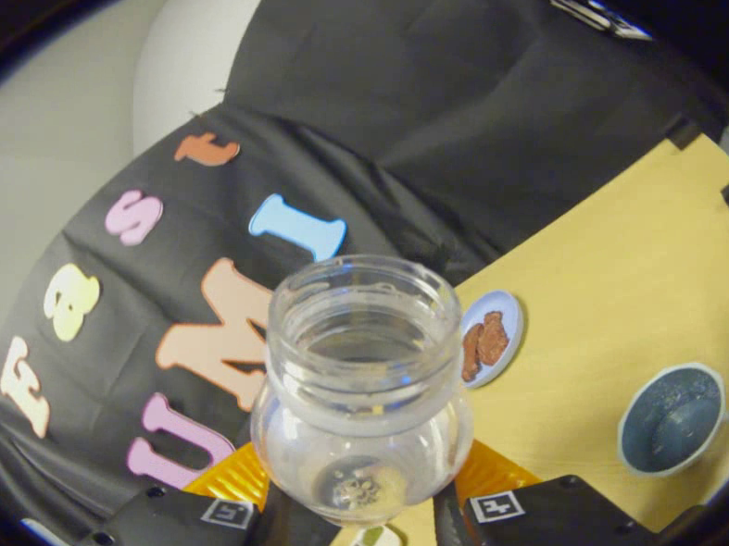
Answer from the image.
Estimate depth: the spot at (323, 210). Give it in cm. 101.2 cm
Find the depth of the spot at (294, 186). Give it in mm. 1059 mm
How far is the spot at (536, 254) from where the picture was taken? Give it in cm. 58.1 cm
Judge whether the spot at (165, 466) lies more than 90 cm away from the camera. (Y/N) N
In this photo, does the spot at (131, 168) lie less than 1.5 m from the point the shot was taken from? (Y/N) Y
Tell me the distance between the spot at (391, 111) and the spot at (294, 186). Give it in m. 0.491 m
